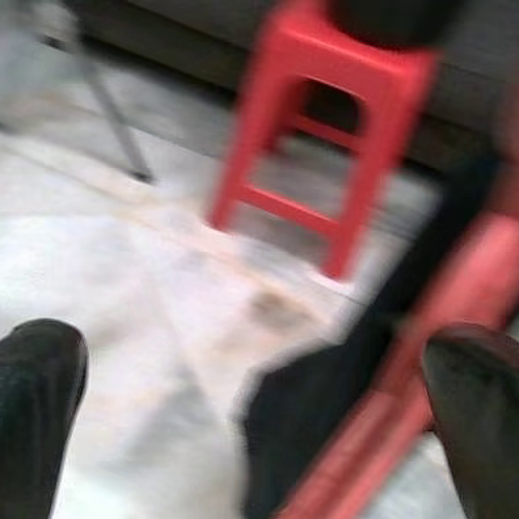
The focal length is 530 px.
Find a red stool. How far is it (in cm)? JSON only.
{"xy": [300, 49], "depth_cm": 88.9}
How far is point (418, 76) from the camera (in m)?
0.893
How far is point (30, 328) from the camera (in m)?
0.090
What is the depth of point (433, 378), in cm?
9.7
